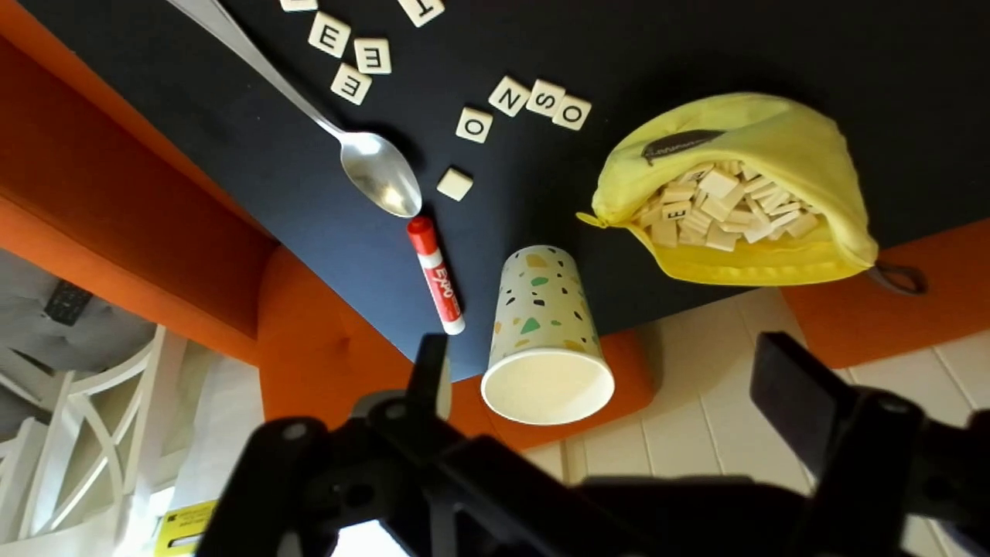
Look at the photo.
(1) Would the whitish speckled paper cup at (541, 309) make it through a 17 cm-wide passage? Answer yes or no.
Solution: Yes
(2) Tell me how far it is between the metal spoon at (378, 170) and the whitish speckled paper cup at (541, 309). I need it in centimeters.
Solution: 14.0 cm
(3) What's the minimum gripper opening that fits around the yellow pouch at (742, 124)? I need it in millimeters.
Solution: 155 mm
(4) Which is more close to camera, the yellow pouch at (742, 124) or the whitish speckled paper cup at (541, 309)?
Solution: The yellow pouch
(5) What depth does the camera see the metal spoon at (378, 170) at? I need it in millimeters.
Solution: 368 mm
